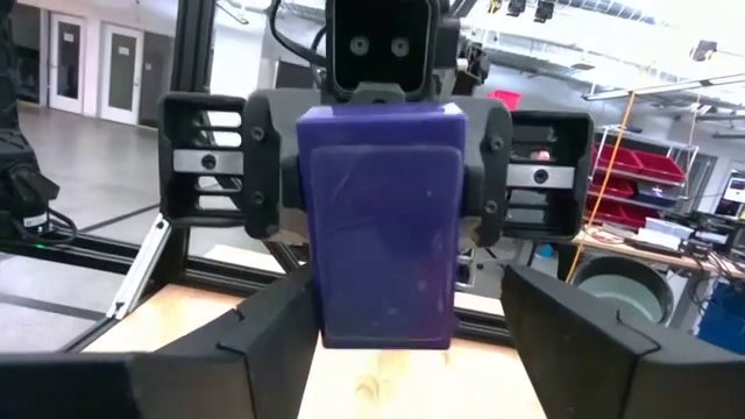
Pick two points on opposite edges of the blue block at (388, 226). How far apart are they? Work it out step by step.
Actual span ≈ 3.4 cm
Endpoints: (310, 226), (458, 226)
Span in pixels = 458 − 310 = 148 px
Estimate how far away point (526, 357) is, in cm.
9.0
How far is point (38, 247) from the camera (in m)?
0.551
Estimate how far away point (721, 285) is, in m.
2.474
